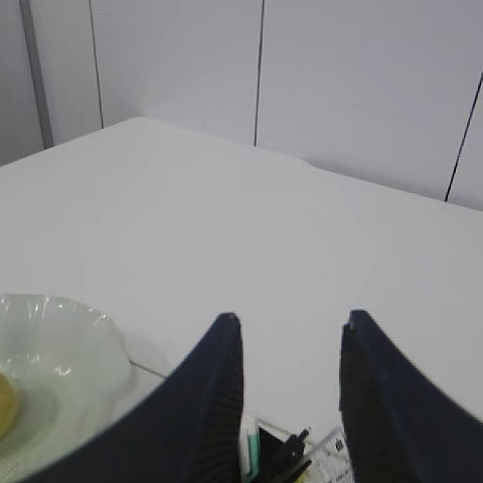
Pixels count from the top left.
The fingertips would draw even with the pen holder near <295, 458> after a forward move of 12.6 centimeters.
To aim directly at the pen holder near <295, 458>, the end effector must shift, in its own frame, down.
